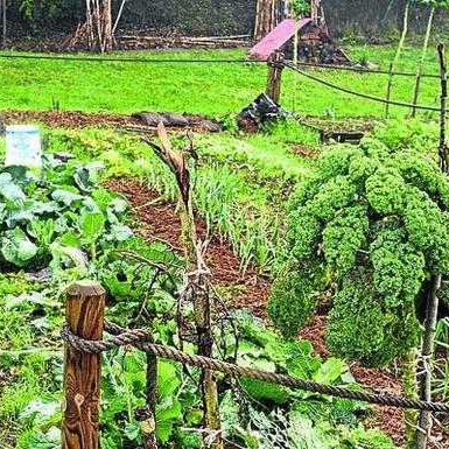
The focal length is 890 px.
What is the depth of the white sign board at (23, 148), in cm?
620.3
